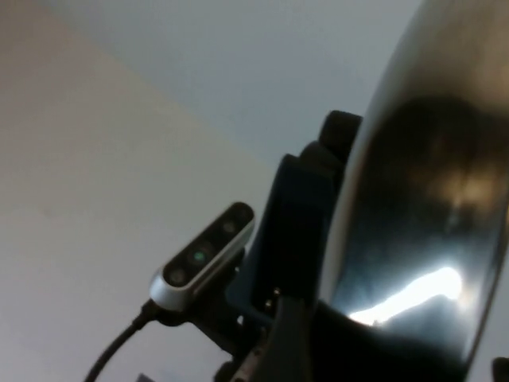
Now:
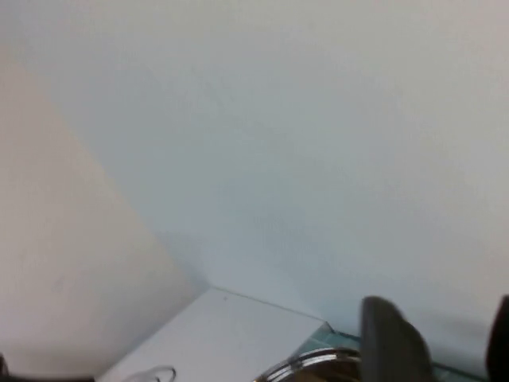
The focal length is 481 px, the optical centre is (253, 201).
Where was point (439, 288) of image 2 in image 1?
out of view
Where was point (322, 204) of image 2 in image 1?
out of view
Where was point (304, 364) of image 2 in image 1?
out of view
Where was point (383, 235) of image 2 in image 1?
out of view
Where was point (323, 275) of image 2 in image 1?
out of view
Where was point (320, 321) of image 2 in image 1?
out of view
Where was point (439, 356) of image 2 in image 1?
out of view
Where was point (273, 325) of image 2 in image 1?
out of view
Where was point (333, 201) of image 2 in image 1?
out of view
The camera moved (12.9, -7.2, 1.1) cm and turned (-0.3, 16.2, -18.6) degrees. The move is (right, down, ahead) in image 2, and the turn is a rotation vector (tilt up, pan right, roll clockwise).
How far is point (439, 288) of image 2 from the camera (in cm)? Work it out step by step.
Same point in image 1: out of view, so can't triangulate
Depth ~ 54.4 cm
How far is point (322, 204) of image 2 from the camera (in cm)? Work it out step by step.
Same point in image 1: out of view, so can't triangulate
Depth ~ 59.7 cm
